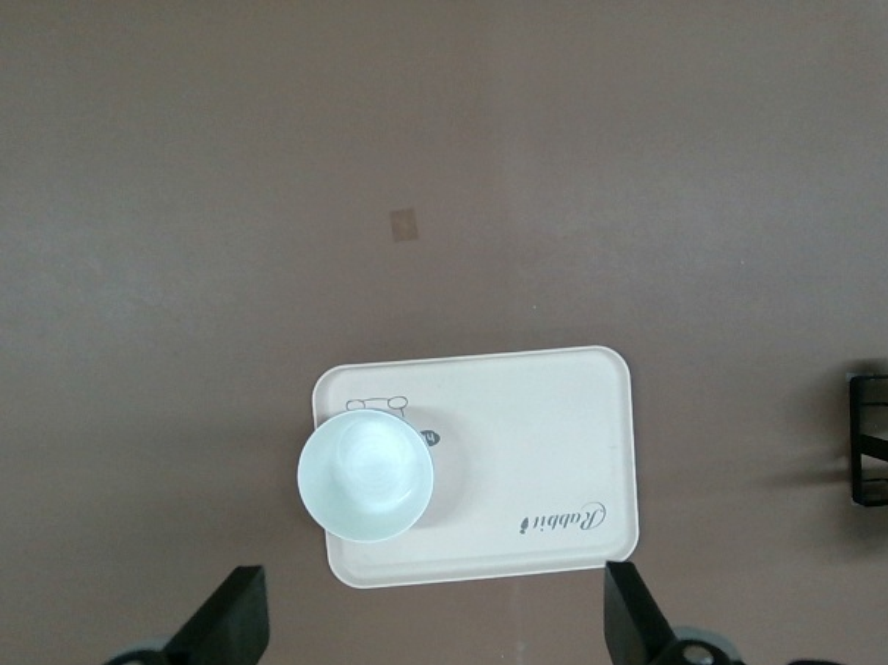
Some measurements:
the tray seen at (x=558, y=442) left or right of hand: right
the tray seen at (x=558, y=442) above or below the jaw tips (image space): above
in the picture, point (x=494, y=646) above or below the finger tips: below
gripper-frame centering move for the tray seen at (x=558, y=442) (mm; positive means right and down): (92, 55)
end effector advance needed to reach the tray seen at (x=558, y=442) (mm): 392
